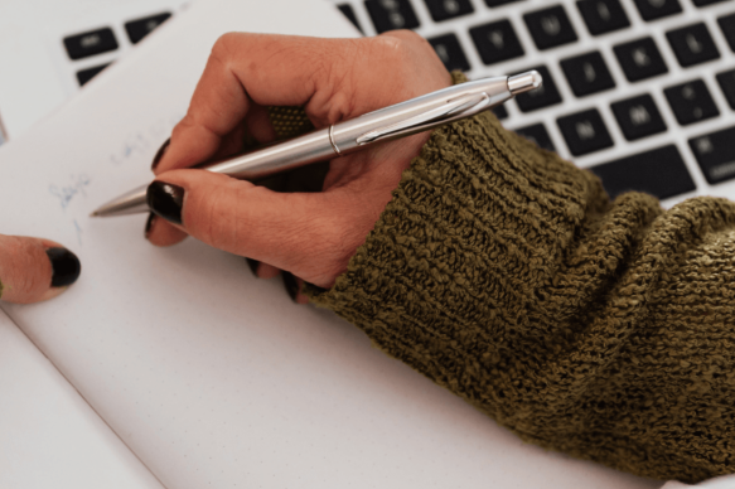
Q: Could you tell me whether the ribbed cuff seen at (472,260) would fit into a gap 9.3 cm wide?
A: yes
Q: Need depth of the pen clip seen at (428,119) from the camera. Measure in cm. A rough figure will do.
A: roughly 27 cm
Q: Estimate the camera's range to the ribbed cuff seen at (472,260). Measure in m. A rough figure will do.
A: roughly 0.27 m
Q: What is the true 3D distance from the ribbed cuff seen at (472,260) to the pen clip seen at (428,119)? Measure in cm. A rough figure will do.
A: roughly 4 cm
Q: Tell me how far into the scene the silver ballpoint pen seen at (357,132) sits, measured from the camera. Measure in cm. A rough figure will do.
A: roughly 27 cm
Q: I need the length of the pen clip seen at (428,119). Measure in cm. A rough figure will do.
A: roughly 4 cm
